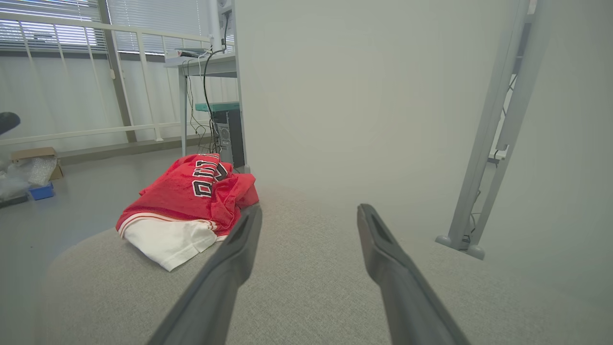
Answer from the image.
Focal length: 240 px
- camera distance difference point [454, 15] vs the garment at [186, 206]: 13.9 cm
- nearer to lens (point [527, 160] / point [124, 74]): Point [527, 160]
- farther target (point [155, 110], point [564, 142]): Point [155, 110]
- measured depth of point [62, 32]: 173.0 cm
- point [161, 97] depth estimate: 226.9 cm
